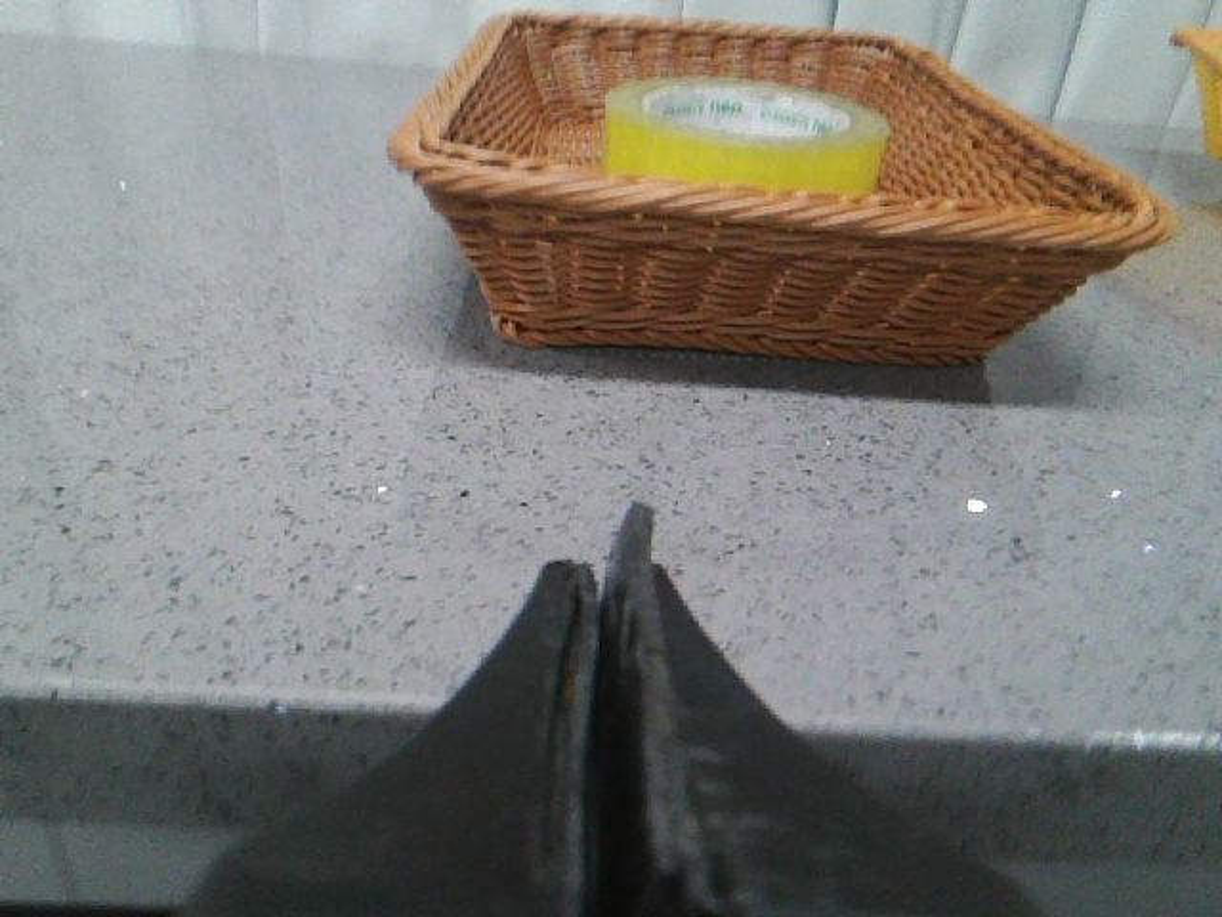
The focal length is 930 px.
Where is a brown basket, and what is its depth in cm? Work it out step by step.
Location: (766, 289)
Opposite edges: (409, 172), (1170, 211)
Apparent size = sqrt((1170 - 409)^2 + (211 - 172)^2) = 762 px
Actual size: about 22.7 cm
Distance = focal length * actual size / apparent size = 930 * 22.7 / 762 = 27.7 cm
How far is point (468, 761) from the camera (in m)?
0.067
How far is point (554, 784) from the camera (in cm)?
6.6
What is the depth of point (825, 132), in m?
0.381
